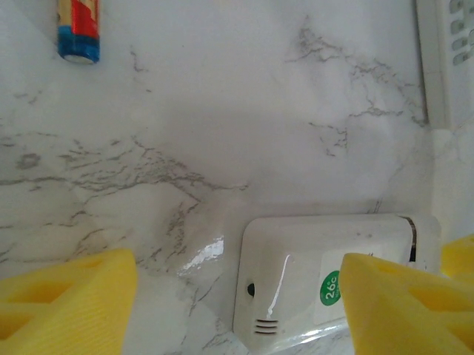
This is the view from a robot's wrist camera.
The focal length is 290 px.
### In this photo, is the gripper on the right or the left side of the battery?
right

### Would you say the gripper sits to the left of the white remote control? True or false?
true

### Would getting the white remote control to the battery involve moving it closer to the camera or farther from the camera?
closer

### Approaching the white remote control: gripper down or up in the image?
up

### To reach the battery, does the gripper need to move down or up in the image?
up

